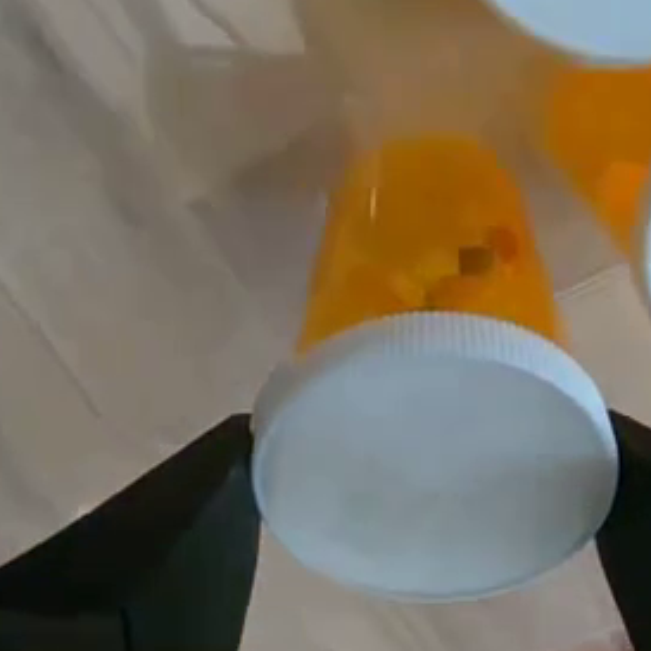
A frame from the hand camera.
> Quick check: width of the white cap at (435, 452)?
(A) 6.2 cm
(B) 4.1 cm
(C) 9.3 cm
(B) 4.1 cm
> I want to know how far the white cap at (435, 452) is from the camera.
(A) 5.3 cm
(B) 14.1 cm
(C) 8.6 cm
(C) 8.6 cm
